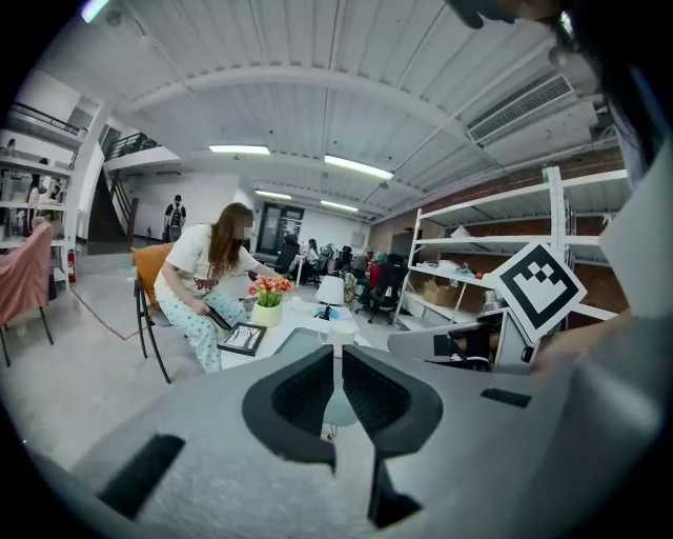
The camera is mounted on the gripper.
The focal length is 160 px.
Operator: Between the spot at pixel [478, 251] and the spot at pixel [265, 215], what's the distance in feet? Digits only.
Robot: 19.9
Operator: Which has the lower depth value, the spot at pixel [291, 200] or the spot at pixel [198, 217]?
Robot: spot at pixel [198, 217]
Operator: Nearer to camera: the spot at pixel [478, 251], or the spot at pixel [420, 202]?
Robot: spot at pixel [478, 251]
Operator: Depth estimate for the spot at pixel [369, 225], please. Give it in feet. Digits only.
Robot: 18.9
